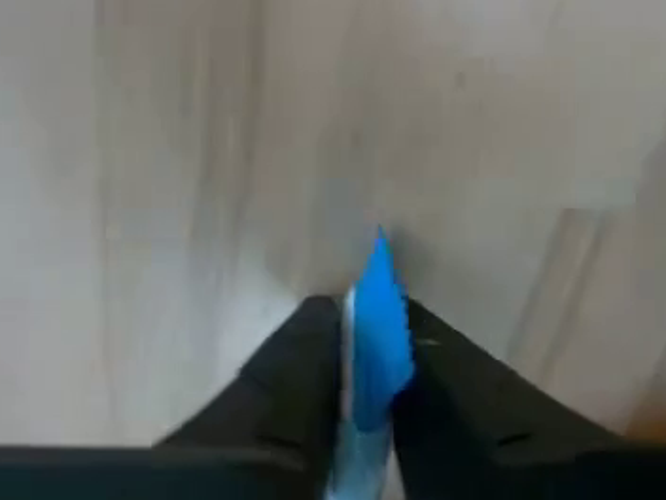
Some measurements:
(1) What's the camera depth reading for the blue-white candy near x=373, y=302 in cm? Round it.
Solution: 10
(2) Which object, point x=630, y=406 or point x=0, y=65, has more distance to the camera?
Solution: point x=630, y=406
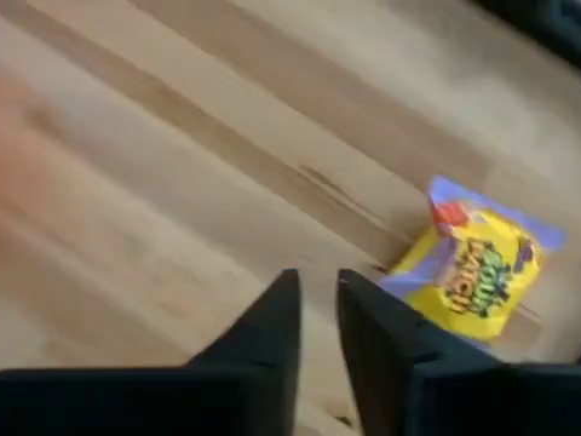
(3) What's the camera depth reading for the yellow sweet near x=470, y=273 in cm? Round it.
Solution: 20
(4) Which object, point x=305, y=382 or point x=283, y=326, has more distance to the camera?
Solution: point x=305, y=382
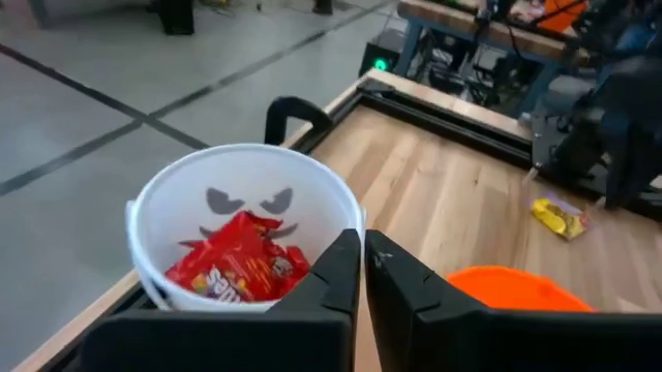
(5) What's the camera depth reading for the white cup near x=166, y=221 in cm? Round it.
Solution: 23
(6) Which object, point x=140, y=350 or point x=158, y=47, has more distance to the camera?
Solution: point x=158, y=47
